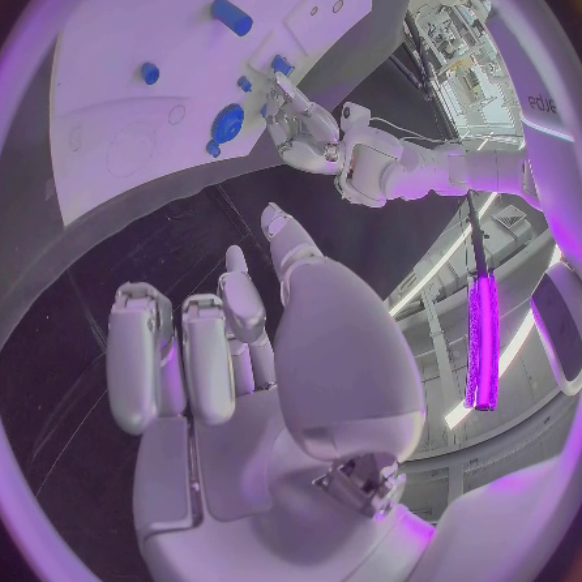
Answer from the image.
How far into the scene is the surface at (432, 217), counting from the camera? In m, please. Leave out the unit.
1.042
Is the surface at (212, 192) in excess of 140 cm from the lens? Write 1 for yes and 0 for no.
0
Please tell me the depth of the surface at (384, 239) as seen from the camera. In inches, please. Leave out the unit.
42.3
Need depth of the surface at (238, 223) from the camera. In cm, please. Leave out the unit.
98.8
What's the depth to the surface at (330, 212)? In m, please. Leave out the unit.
0.984
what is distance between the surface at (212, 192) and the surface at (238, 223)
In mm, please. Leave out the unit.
216
